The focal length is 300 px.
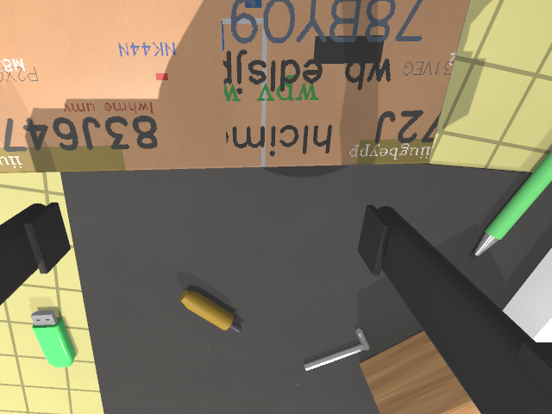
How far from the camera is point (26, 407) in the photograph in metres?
0.228

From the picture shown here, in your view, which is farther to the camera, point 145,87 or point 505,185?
point 505,185

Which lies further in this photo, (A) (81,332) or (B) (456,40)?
(A) (81,332)

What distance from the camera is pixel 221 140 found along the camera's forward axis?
0.098 m

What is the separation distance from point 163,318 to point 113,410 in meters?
0.117

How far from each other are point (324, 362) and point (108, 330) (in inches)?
6.44

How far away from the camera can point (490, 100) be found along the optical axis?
0.553 ft

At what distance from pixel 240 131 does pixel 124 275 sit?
0.460 feet

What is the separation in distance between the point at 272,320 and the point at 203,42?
0.185m

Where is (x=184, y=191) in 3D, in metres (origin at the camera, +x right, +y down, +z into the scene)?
(-0.053, -0.009, 0.165)

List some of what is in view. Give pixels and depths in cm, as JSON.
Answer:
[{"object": "plug", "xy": [209, 310], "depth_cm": 19.1}, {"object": "box", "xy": [161, 83], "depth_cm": 8.8}, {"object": "block", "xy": [415, 380], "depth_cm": 21.6}, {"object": "hex key", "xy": [341, 354], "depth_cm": 23.5}, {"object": "pen", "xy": [548, 168], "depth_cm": 18.1}]

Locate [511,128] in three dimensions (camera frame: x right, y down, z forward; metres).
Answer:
(0.126, -0.043, 0.177)

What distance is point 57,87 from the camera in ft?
0.275

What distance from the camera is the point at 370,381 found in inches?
9.10

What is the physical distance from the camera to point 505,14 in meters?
0.151

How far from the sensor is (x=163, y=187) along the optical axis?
0.162 meters

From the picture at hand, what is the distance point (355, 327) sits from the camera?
22.9cm
